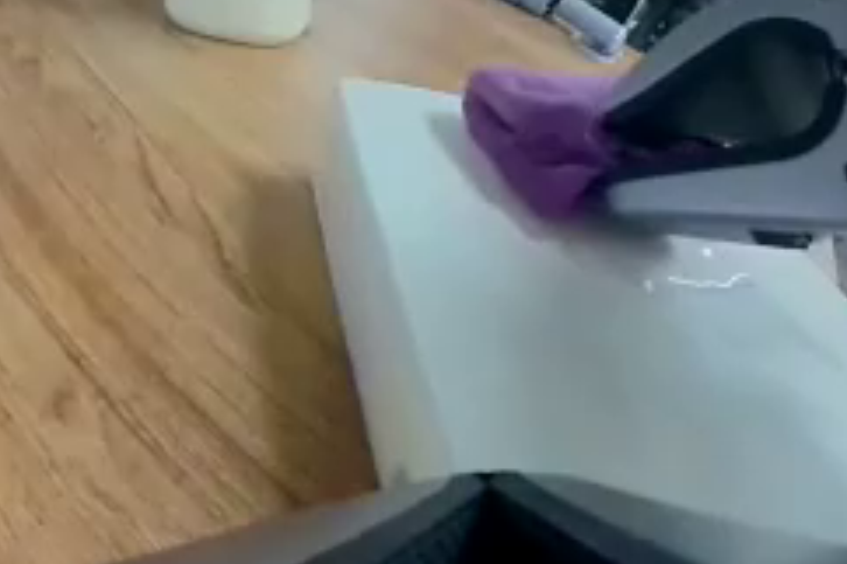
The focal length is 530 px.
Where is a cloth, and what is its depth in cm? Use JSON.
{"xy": [537, 124], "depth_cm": 19.2}
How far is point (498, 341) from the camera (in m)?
0.145
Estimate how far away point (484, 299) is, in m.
0.152
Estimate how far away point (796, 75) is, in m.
0.168
